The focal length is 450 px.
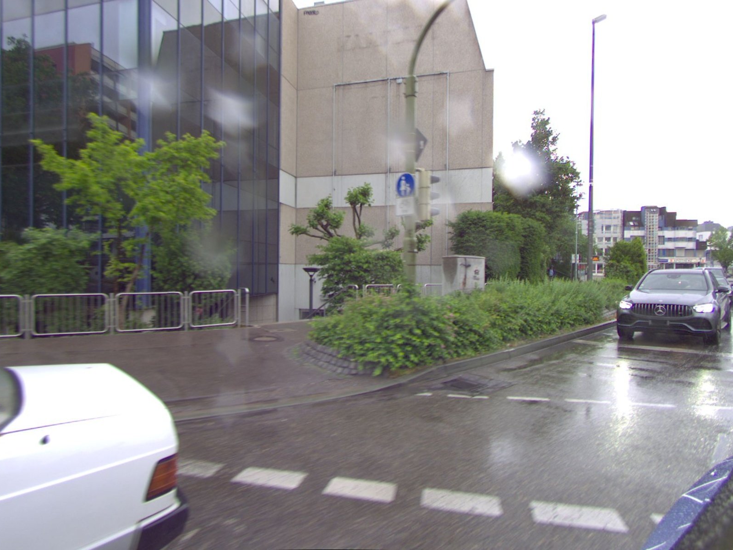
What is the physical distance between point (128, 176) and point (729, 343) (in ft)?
43.7

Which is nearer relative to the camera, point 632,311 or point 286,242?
point 632,311

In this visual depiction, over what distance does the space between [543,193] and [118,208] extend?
103 ft

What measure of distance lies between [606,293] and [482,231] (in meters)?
5.61

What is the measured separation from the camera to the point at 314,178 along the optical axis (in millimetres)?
24733

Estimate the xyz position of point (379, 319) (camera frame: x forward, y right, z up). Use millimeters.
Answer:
(7272, 193, -681)

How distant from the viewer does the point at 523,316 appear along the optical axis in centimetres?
980

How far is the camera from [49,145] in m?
8.07

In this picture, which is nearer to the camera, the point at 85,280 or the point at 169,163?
the point at 85,280

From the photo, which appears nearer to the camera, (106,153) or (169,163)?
(106,153)

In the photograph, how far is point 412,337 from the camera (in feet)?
22.8

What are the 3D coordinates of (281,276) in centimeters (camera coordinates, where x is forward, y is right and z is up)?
(2311, -439, -7)

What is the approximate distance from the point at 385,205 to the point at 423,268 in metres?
3.72

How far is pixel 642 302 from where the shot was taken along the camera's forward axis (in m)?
10.8

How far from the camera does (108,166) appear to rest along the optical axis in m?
8.86

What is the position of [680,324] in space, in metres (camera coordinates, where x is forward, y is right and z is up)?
(10.45, 6.78, -1.03)

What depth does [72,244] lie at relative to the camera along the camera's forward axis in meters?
9.10

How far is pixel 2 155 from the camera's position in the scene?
14371 millimetres

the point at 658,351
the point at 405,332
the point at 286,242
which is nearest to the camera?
the point at 405,332

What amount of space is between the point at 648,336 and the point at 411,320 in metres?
7.16

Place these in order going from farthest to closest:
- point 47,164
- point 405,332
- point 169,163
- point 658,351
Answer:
point 169,163 > point 658,351 > point 47,164 > point 405,332

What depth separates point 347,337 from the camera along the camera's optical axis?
7135mm

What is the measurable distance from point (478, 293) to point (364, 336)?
3.62 meters
